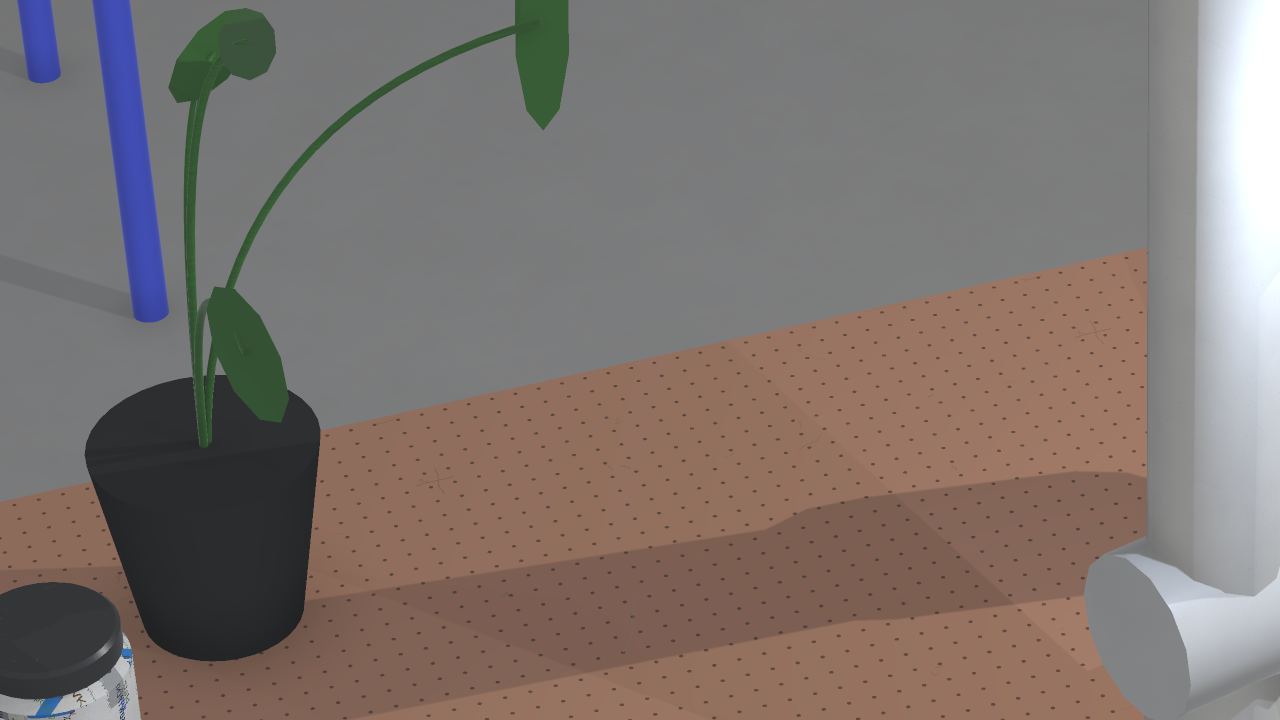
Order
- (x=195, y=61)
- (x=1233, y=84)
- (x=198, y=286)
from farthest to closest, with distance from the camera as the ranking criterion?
(x=198, y=286) > (x=195, y=61) > (x=1233, y=84)

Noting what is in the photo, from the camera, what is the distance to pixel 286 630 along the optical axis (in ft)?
7.707

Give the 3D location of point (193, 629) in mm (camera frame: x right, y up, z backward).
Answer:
(-211, -127, -2325)

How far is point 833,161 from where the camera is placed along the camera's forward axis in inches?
154.60

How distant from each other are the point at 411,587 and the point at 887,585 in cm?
23.0

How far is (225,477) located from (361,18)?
6.194 feet

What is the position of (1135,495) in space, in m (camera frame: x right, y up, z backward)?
(0.243, -0.066, -2.412)

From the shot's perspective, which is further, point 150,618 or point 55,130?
point 55,130

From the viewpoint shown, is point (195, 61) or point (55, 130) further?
point (55, 130)

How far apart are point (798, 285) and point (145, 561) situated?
153.0cm

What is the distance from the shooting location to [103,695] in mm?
2195

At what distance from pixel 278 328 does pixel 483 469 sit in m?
1.332

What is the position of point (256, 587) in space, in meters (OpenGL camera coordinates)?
(-0.180, -0.107, -2.313)

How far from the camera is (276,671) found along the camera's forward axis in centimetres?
233.1

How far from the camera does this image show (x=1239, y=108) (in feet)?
6.348

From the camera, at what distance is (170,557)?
2.293 metres

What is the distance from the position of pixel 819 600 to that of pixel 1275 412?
0.383m

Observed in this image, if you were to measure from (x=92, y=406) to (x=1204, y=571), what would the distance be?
5.770ft

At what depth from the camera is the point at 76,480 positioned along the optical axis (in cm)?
362.0

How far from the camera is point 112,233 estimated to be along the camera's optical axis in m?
3.892

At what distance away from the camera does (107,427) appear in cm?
232.9

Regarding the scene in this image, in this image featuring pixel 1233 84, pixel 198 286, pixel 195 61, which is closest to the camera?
pixel 1233 84
